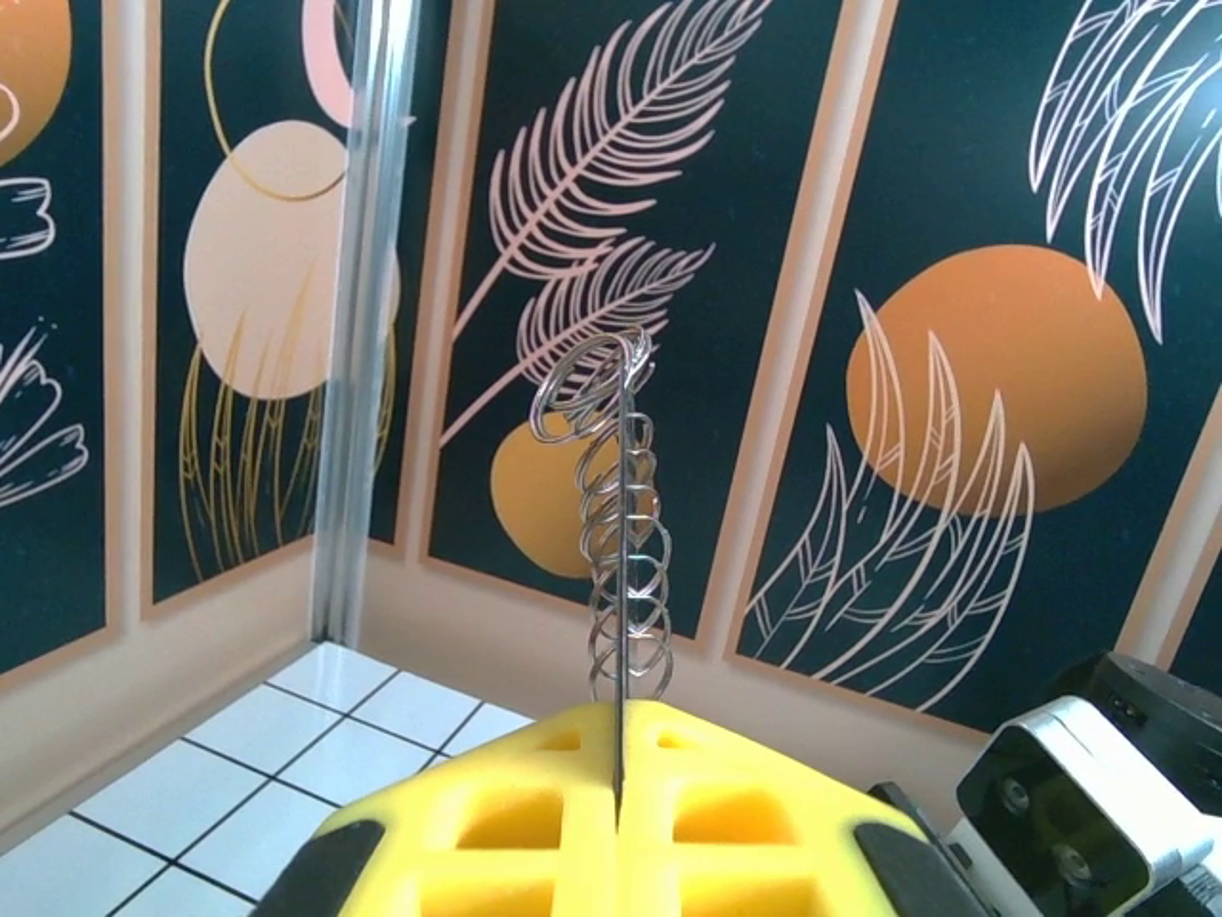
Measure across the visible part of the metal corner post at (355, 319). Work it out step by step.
Physical size ≈ 5.0 cm
Edges: (337, 318), (387, 323)
Size in the image = sqrt((387 - 337)^2 + (323 - 318)^2) = 50 px
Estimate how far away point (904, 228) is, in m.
0.62
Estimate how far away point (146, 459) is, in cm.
59.6
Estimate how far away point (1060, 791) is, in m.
0.18
